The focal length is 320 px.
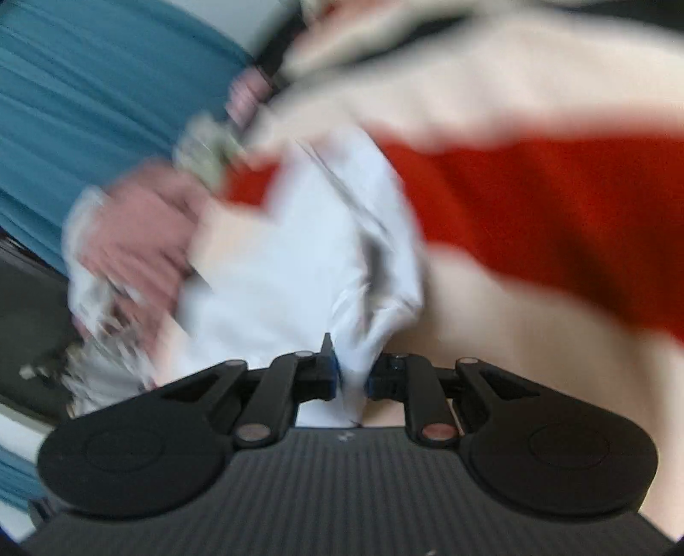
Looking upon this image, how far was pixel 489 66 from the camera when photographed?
0.533ft

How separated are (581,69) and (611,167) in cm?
6.0

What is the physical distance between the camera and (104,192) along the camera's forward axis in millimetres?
894

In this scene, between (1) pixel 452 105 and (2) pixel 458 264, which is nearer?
(2) pixel 458 264

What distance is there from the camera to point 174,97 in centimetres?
124.1

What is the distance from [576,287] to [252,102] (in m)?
1.28

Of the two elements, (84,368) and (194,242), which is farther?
(84,368)

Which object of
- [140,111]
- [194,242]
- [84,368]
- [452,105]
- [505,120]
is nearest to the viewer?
[505,120]

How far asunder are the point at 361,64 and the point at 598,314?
0.35 metres

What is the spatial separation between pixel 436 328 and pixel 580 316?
2.65 inches

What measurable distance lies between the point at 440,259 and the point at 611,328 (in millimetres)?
89

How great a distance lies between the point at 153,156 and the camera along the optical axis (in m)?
1.24

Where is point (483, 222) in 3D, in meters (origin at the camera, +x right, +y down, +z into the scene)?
(0.065, -0.021, 0.142)

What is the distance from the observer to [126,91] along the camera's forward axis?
3.574 feet

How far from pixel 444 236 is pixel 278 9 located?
5.029 ft

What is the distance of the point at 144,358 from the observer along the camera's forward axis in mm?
949

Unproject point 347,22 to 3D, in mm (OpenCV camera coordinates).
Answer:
(0, -420, 433)

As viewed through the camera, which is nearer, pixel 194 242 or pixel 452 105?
pixel 452 105

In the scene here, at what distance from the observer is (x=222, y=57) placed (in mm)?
1338

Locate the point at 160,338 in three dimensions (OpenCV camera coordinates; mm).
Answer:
(-645, 251, 942)

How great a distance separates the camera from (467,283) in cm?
13.8

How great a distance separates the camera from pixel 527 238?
0.403ft

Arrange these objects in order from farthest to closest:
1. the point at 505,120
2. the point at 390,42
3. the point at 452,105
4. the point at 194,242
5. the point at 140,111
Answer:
the point at 140,111 > the point at 194,242 > the point at 390,42 > the point at 452,105 > the point at 505,120
